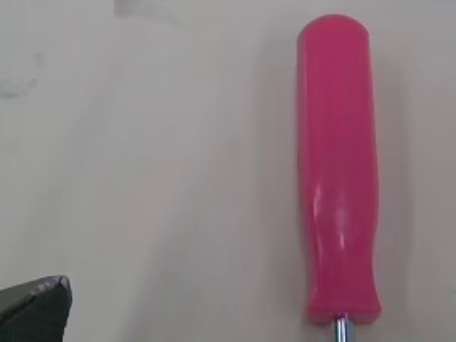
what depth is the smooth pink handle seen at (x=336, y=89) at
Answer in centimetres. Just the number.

16.1

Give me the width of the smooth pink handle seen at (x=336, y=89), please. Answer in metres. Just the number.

0.019

